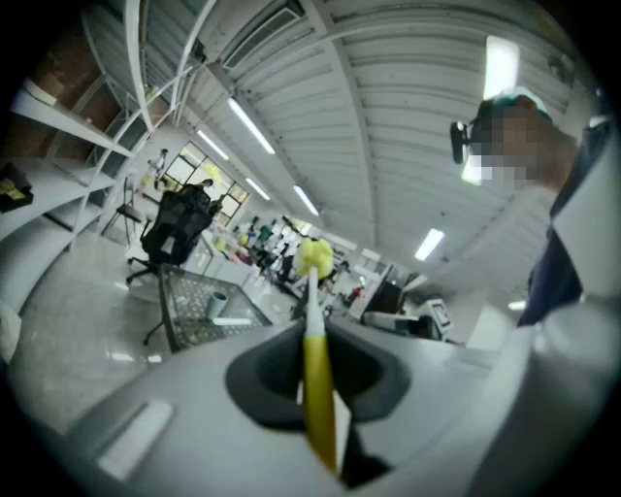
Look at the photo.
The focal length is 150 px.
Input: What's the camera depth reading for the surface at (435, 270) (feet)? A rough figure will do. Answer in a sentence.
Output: It's roughly 10 feet from the lens.
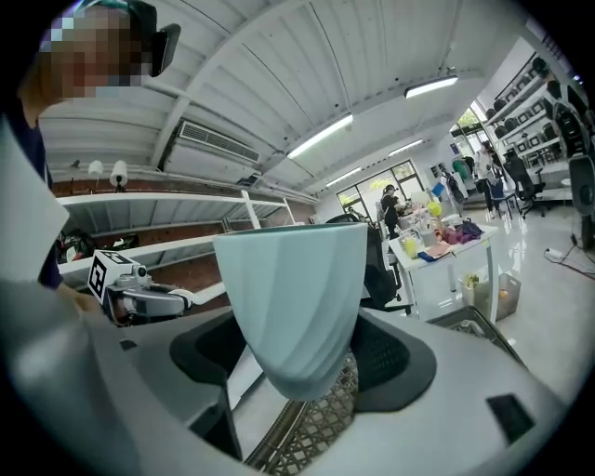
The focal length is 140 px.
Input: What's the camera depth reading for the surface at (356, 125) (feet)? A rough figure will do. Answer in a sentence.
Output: It's roughly 7 feet from the lens.
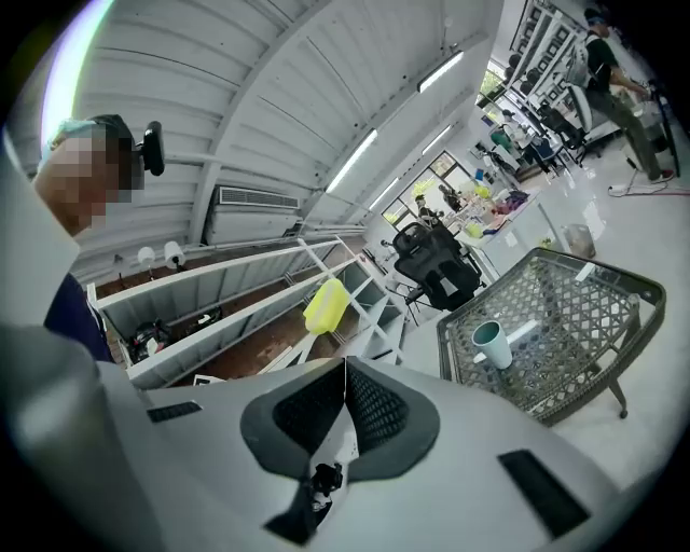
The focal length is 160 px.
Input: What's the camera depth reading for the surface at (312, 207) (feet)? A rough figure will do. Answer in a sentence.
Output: It's roughly 9 feet from the lens.
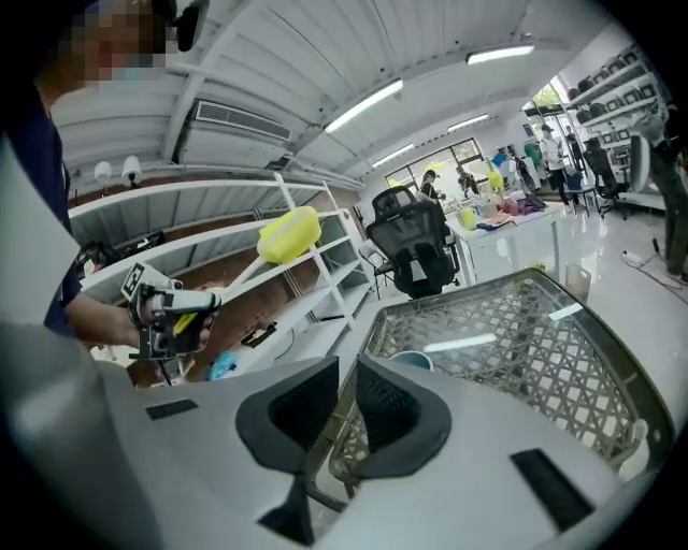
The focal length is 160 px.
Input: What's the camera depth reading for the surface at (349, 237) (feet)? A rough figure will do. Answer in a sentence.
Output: It's roughly 8 feet from the lens.
